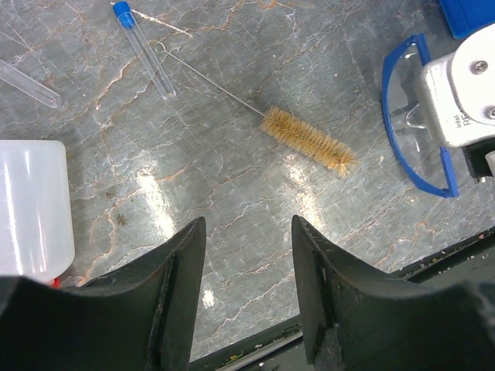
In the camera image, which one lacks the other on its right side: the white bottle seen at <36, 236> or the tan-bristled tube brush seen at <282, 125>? the tan-bristled tube brush
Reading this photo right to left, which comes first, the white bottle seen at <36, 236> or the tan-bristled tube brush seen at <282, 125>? the tan-bristled tube brush
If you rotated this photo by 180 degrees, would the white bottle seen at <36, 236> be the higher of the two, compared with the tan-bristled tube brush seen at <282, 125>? yes
